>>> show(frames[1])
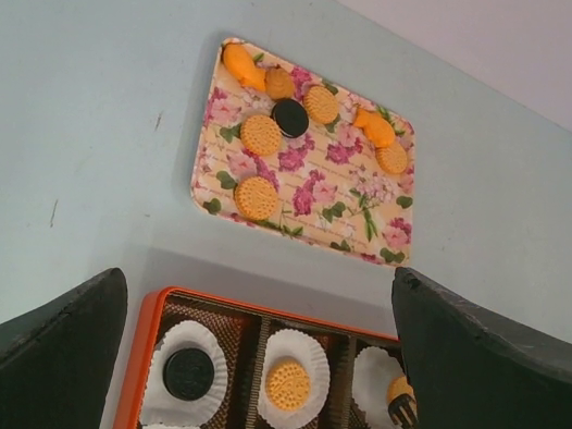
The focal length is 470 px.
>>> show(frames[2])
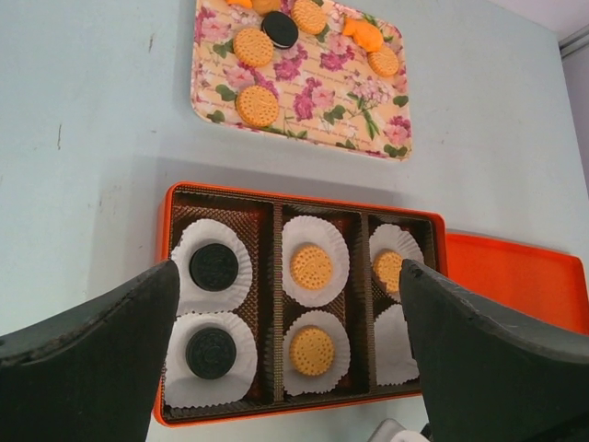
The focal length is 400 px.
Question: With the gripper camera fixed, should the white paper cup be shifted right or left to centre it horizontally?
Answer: right

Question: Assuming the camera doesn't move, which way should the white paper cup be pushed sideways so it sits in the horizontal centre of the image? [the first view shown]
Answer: right

